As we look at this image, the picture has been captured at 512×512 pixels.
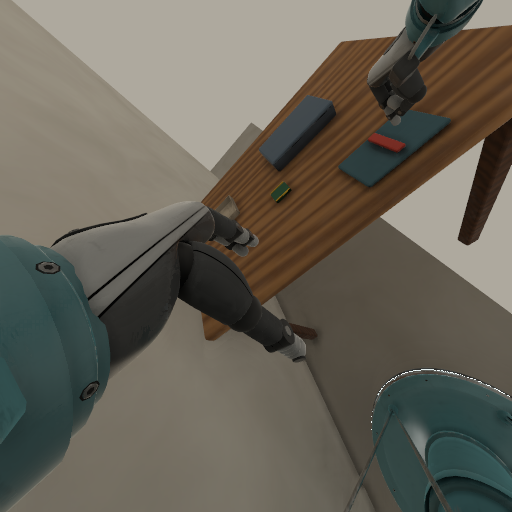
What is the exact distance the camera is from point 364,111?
0.52 metres

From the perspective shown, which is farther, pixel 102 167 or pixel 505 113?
pixel 102 167

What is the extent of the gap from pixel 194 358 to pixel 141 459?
238 mm

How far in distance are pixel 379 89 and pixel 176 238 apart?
43.5cm

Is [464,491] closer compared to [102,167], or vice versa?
[464,491]

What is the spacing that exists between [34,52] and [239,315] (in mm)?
2035

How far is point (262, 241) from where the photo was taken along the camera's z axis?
58.5cm

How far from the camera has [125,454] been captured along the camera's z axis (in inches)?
14.03

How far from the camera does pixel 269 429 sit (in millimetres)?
626

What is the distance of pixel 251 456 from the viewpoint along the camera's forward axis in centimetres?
52.6

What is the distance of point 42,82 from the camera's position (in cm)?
95.9

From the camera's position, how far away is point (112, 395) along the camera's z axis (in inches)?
15.59

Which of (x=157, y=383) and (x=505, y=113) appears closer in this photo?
(x=505, y=113)

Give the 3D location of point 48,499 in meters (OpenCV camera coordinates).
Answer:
(-0.302, 0.354, 0.274)

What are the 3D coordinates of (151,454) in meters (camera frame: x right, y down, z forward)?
(-0.212, 0.403, 0.382)

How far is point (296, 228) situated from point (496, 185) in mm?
626

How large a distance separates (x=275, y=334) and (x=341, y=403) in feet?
3.76

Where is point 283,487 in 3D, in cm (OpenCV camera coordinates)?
(7.8, 65.9, 53.6)

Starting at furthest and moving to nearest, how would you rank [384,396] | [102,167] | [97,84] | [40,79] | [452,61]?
1. [97,84]
2. [40,79]
3. [102,167]
4. [384,396]
5. [452,61]

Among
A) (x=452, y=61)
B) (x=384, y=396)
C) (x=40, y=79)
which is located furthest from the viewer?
(x=40, y=79)

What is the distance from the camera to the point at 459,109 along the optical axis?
372mm

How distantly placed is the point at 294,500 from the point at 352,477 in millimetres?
425

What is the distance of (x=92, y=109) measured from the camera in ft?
3.86
